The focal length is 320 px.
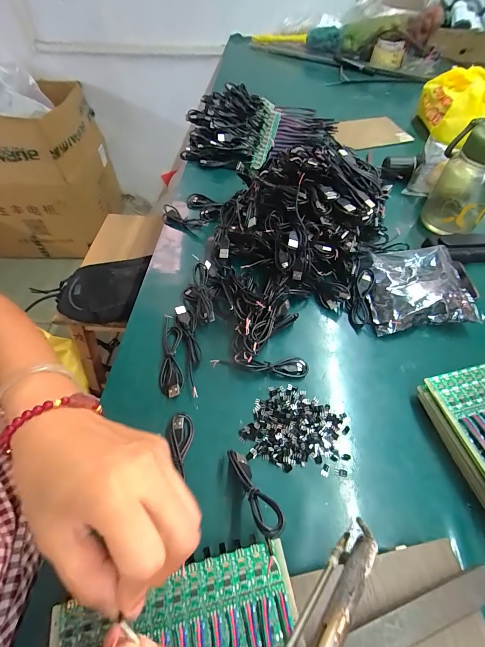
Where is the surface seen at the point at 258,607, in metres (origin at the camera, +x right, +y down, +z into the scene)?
(0.012, 0.204, 0.232)

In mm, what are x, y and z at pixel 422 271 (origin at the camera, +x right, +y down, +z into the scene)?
(244, -71, 423)

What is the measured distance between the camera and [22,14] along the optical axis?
1.091m

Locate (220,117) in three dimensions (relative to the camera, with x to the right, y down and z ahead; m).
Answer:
(-0.044, -0.407, 0.615)

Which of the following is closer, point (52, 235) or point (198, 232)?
point (198, 232)

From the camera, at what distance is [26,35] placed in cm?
115.0

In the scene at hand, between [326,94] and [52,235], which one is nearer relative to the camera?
[326,94]

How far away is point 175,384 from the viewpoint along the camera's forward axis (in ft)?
1.142

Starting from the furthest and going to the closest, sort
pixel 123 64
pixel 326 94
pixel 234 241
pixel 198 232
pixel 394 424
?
pixel 123 64 → pixel 326 94 → pixel 198 232 → pixel 234 241 → pixel 394 424

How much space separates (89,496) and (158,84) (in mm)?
1356

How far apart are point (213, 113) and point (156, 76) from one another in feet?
2.261

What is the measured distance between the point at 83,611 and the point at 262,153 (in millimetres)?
684

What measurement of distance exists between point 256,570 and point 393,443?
0.184 meters

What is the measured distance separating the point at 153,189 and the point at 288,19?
87.3cm

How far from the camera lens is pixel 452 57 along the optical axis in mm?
854

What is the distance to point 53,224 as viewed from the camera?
129.9 centimetres

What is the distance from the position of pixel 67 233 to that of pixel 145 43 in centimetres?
74.7

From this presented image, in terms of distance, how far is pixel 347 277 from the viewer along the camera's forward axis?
17.55 inches

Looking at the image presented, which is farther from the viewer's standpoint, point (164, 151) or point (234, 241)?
point (164, 151)

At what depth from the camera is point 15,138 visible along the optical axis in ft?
3.525

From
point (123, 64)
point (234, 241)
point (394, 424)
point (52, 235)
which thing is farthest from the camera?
point (52, 235)

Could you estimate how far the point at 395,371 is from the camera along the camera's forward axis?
380 mm

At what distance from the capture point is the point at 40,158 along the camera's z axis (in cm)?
112.2
